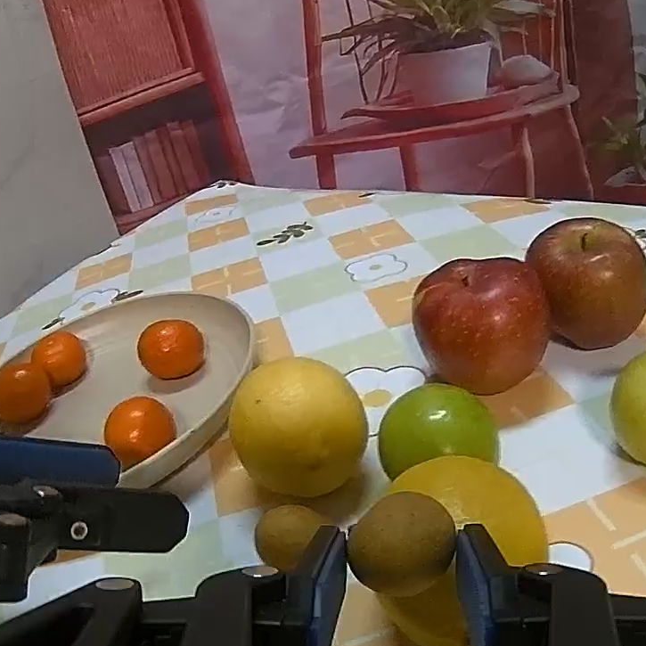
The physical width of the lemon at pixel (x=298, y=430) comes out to 5.4 centimeters.
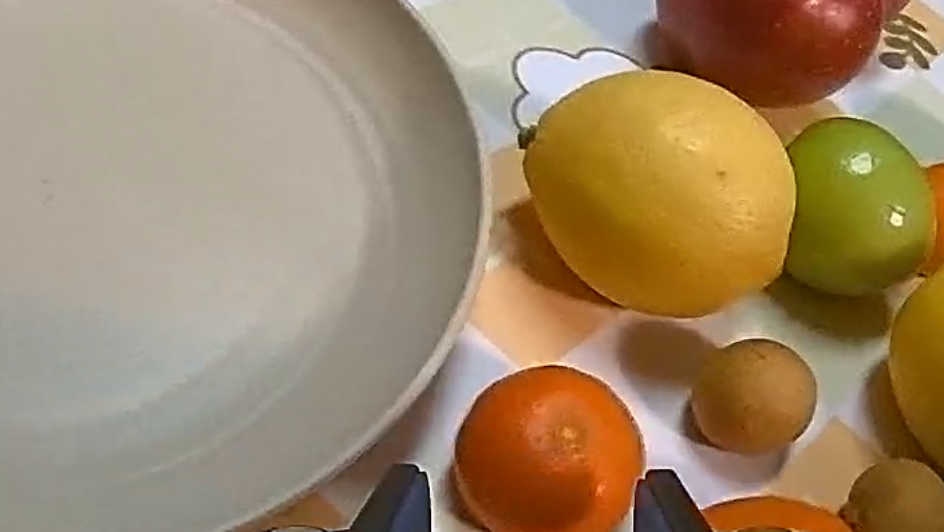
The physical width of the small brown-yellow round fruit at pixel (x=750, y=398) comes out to 2.9 centimeters.
